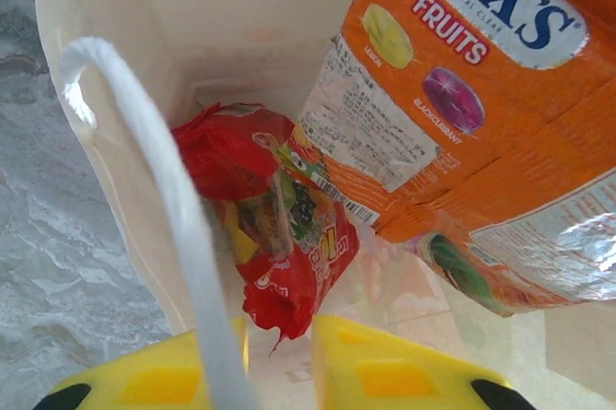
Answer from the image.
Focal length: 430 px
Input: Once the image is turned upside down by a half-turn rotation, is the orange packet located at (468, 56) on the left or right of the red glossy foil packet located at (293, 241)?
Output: left
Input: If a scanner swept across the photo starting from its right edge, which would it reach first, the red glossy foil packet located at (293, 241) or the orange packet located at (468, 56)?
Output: the orange packet
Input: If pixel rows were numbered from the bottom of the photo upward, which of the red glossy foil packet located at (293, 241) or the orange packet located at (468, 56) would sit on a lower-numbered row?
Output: the red glossy foil packet
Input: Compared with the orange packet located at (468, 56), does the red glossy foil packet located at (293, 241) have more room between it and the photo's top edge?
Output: yes
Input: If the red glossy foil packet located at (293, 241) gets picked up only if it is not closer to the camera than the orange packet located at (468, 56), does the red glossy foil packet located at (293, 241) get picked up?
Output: yes
